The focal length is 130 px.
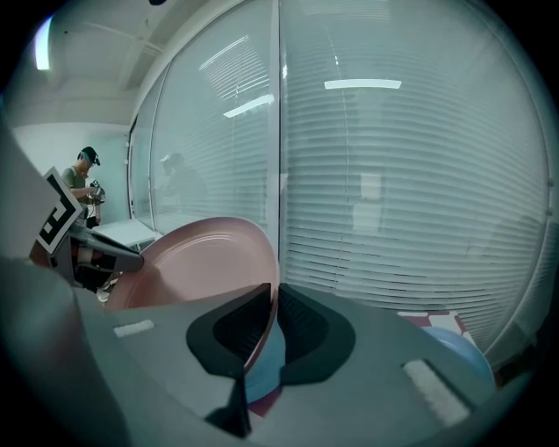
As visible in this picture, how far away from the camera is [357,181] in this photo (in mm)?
249

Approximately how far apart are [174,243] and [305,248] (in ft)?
0.95

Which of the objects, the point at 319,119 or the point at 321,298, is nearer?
the point at 321,298

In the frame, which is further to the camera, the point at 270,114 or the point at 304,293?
the point at 270,114

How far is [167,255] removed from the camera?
17.9 cm

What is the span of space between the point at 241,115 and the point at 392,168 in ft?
1.35

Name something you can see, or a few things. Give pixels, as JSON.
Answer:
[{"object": "checked cloth", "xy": [427, 320]}]

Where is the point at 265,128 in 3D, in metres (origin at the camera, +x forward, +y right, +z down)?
(0.299, -0.036, -0.245)

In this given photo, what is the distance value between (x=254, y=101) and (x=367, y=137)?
312mm

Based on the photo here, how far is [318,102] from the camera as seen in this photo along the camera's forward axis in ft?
0.78

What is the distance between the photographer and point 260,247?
0.16 metres

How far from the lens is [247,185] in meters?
0.36

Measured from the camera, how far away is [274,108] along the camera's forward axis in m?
0.27

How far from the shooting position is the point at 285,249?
36.0 cm

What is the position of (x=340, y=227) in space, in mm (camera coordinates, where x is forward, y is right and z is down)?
(288, 140, 8)

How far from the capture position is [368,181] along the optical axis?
239mm

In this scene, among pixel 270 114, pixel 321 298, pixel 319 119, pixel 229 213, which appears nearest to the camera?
pixel 321 298

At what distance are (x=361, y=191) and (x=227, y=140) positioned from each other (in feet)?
1.30
